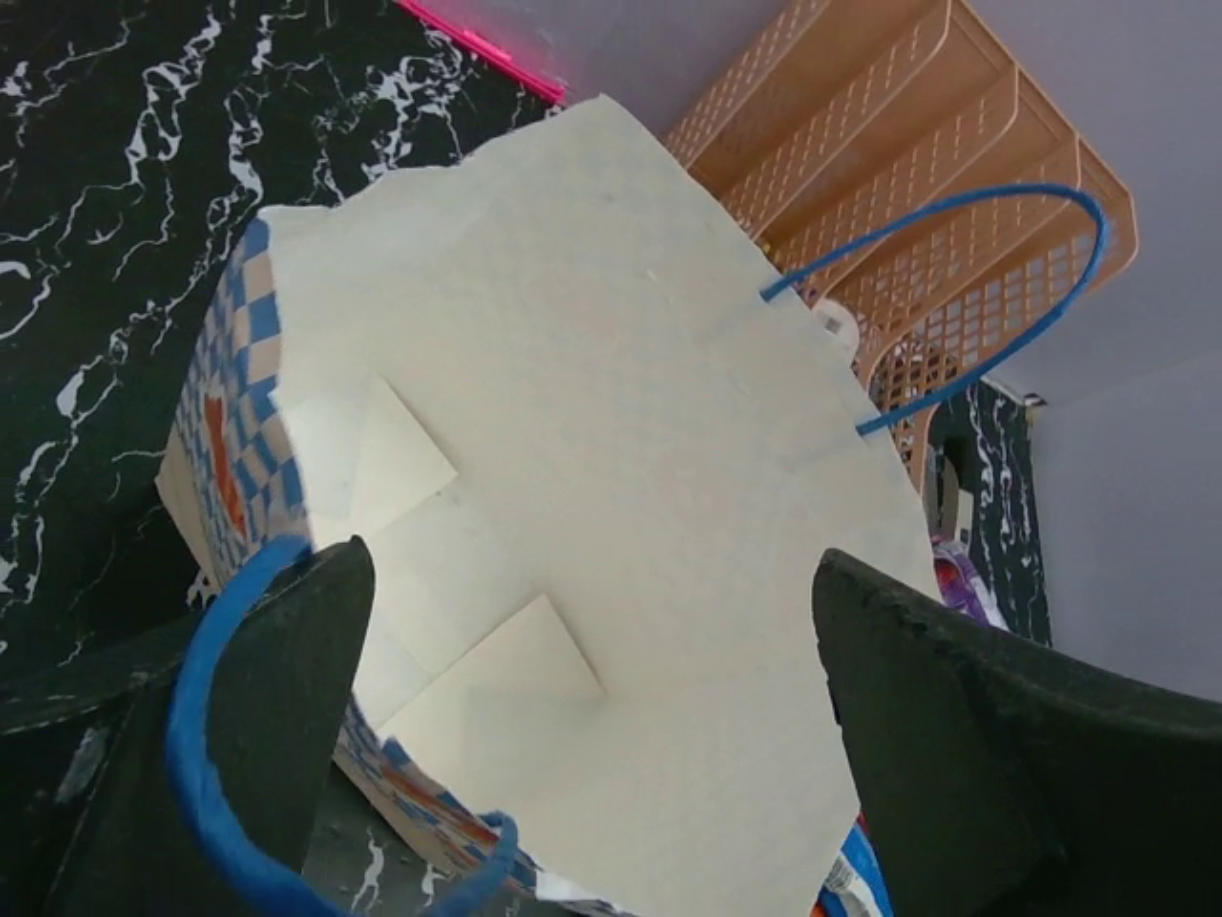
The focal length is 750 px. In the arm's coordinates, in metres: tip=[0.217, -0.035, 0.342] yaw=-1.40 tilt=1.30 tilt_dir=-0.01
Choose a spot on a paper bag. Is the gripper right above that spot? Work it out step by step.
Paper bag: pixel (510, 367)
Where the gripper would land: (266, 682)
Gap right in the picture ≈ 0.083 m
Gap up in the picture ≈ 0.167 m
Picture right, in the arm's axes = (cos(yaw), sin(yaw)) = (cos(-1.40), sin(-1.40)) = (0.170, -0.985)
Picture up, in the arm's axes = (-sin(yaw), cos(yaw)) = (0.985, 0.170)
Move = gap right · picture right + gap up · picture up = 0.083 · (0.170, -0.985) + 0.167 · (0.985, 0.170) = (0.179, -0.053) m
New position = tip + move = (0.217, -0.035) + (0.179, -0.053) = (0.396, -0.088) m
Distance to move = √(0.179² + (-0.053)²) = 0.187 m
Lined up (within 0.02 m)? 0.187 ≥ 0.02, so no
